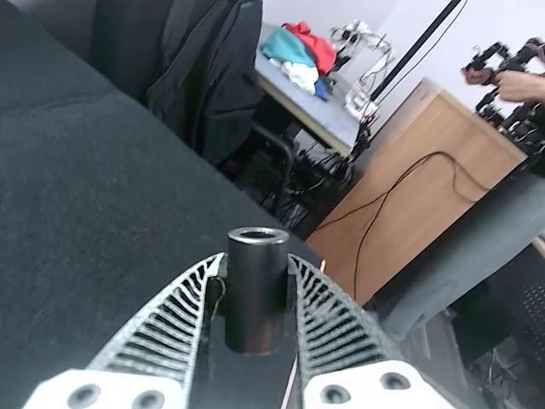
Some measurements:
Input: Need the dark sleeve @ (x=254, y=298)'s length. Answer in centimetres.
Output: about 4.1 cm
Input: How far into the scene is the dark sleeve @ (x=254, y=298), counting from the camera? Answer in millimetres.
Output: about 121 mm
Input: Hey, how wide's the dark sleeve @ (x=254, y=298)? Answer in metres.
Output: about 0.020 m
